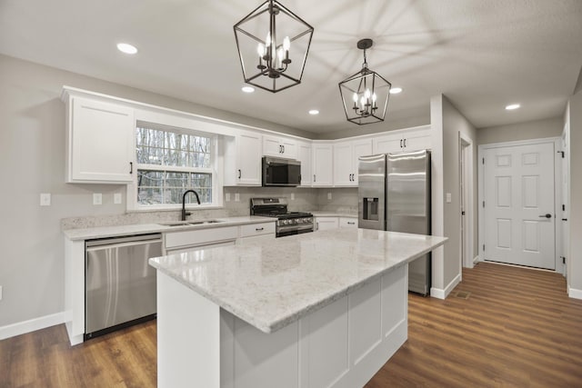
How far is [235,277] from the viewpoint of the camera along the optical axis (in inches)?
45.1

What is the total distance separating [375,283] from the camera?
6.10 feet

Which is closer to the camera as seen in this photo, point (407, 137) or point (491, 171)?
point (407, 137)

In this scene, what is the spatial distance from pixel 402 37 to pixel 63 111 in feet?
10.5

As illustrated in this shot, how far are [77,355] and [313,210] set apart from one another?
4.06m

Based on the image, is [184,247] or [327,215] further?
[327,215]

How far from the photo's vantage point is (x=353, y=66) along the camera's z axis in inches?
106

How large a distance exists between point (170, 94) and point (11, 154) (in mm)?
1643

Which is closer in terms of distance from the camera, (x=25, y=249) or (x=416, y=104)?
(x=25, y=249)

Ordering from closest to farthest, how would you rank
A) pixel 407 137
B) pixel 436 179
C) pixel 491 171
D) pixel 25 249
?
pixel 25 249, pixel 436 179, pixel 407 137, pixel 491 171

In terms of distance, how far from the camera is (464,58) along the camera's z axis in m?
2.52

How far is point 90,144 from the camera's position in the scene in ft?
8.72

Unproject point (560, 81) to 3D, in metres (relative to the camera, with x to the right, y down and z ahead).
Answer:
(2.88, -1.20, 2.97)

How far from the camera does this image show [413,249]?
1697mm

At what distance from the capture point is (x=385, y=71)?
280cm

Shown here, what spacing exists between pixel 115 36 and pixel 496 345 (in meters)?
3.98

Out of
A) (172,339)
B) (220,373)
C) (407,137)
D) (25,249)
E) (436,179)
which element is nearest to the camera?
(220,373)

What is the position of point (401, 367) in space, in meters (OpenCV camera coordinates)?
(0.81, 1.28, 2.05)

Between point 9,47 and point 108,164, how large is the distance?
118 centimetres

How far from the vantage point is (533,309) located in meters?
3.04

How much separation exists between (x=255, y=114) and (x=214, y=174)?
1153 millimetres

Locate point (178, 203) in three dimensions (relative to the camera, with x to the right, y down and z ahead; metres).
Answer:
(-1.46, 0.13, 3.63)

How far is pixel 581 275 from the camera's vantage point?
329cm
